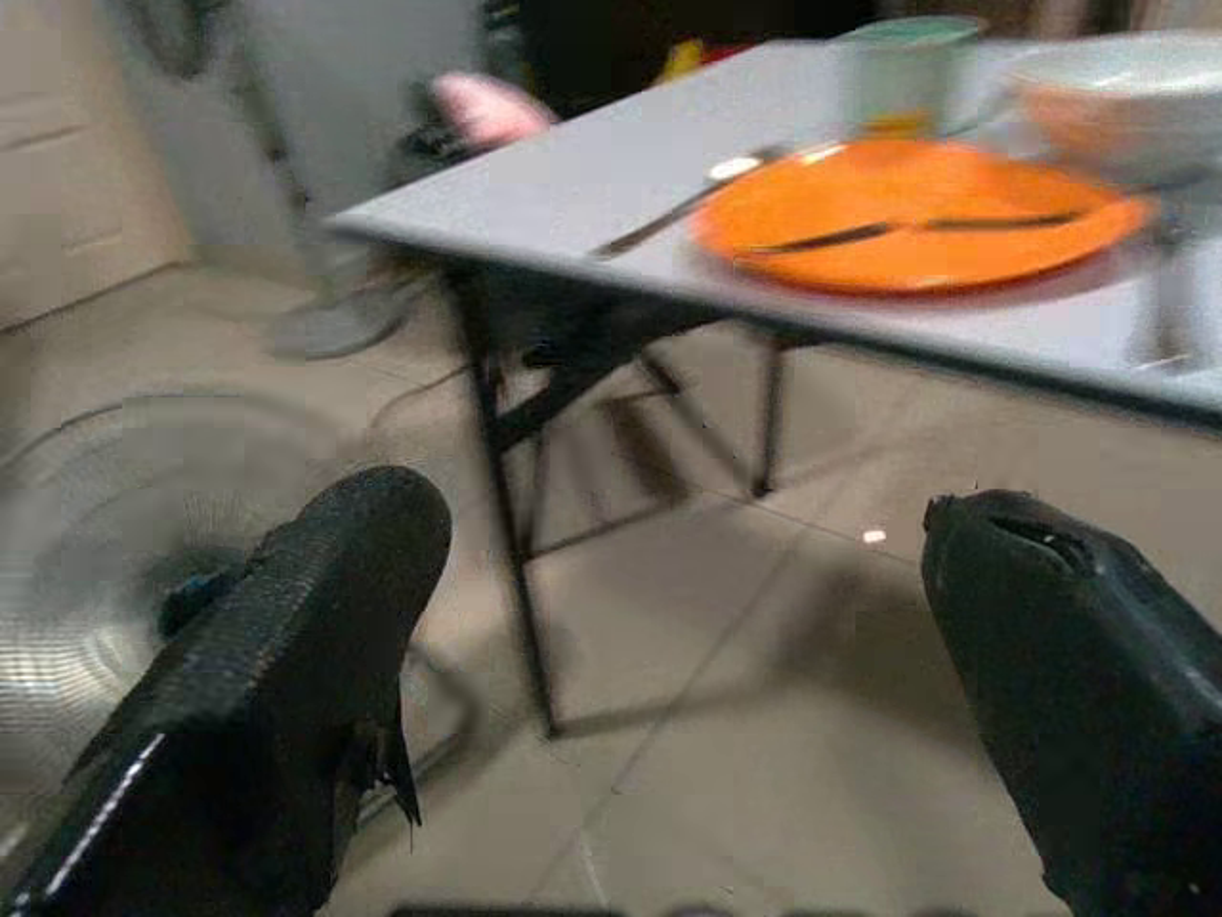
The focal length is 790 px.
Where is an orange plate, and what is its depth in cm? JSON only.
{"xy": [915, 213], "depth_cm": 45.7}
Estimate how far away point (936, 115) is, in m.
0.523
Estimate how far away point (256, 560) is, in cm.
7.0
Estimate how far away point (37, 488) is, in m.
0.705
